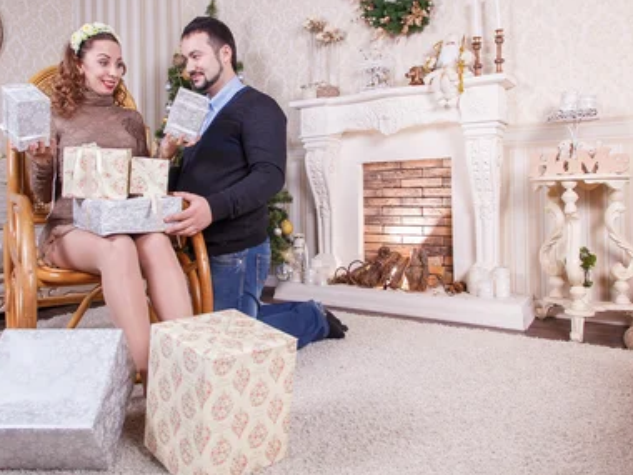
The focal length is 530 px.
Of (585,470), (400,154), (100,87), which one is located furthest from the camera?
(400,154)

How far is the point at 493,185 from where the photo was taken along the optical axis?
2785 mm

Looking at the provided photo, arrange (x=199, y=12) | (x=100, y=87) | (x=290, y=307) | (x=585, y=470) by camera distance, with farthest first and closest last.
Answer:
(x=199, y=12), (x=290, y=307), (x=100, y=87), (x=585, y=470)

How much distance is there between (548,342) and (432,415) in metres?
1.03

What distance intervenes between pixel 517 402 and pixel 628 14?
2.09 meters

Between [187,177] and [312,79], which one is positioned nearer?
[187,177]

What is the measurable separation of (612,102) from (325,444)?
7.58 ft

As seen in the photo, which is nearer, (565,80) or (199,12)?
(565,80)

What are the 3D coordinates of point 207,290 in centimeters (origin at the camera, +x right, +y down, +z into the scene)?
(-36, 17, 173)

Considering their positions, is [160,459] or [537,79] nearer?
[160,459]

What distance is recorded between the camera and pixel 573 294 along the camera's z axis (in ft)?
8.08

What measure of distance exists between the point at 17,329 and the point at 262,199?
84 cm

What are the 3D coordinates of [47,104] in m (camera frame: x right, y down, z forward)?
(-0.74, -0.37, 1.42)

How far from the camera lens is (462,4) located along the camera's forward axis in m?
3.06

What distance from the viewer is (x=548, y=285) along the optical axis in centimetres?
283

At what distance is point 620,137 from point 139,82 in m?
3.55

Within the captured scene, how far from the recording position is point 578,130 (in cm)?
278

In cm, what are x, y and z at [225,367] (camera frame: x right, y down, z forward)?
(-19, 27, 109)

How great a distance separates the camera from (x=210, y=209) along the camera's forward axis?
1.67 meters

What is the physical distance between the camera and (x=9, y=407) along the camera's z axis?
117 centimetres

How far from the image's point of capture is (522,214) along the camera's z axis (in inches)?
118

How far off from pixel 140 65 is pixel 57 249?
3238mm

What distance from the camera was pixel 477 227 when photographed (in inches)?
113
